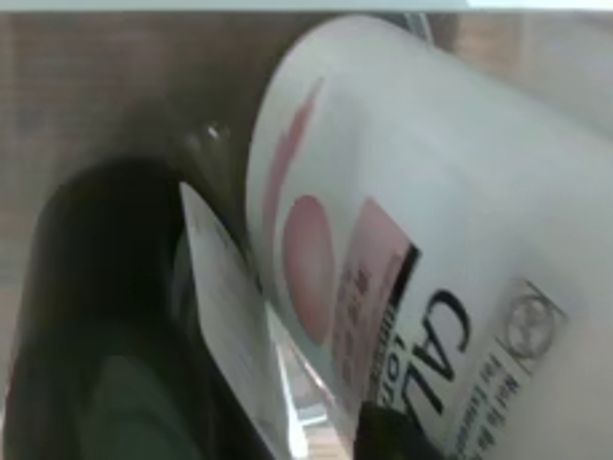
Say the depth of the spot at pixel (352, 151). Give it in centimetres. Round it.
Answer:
12 cm
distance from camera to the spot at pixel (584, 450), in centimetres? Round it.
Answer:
8 cm
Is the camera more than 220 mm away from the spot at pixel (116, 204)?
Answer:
no
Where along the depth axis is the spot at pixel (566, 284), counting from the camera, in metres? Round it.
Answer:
0.08 m
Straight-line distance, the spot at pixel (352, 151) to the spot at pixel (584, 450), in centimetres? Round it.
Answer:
5 cm
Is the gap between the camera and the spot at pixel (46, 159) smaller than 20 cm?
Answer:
yes
